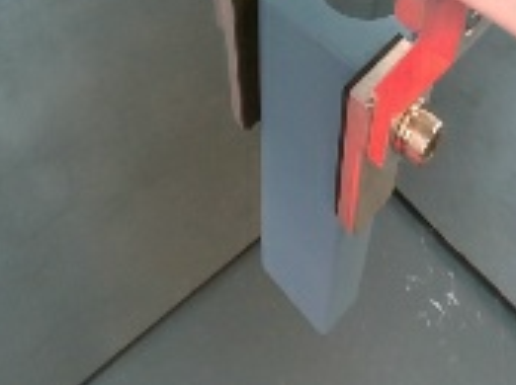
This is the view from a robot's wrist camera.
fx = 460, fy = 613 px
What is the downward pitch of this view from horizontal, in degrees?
46
